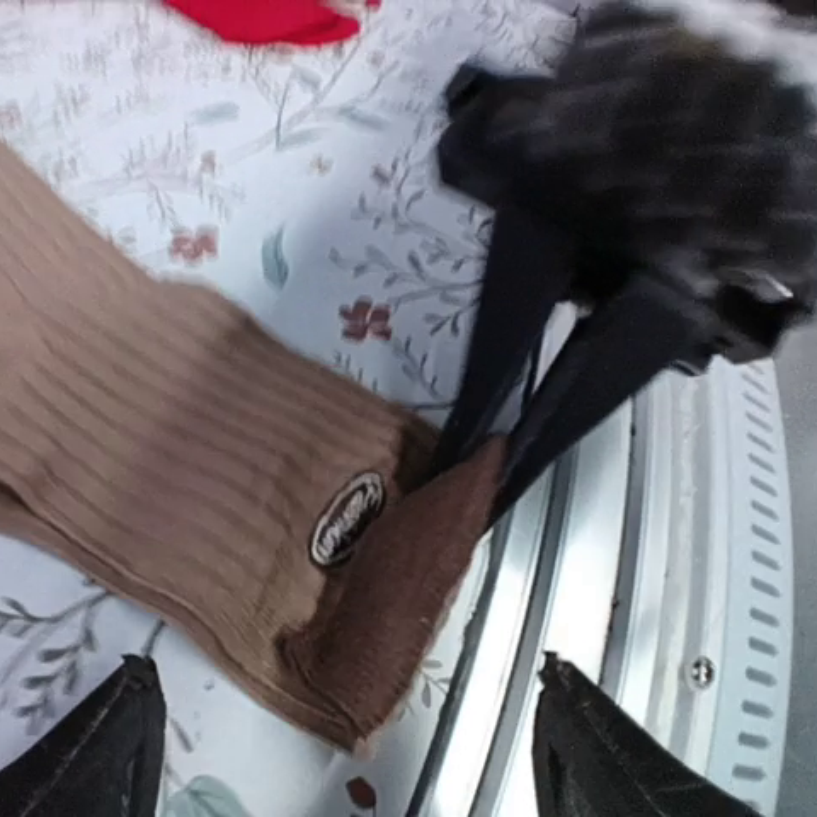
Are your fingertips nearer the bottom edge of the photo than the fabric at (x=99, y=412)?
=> Yes.
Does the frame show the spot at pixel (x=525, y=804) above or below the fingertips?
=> Below.
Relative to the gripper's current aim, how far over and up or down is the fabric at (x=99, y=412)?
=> 6.4 cm to the left and 2.4 cm up.
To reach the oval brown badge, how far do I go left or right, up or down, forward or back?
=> 0.2 cm to the right, 0.3 cm up and 5.4 cm forward.
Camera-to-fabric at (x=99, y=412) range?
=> 14.1 cm.
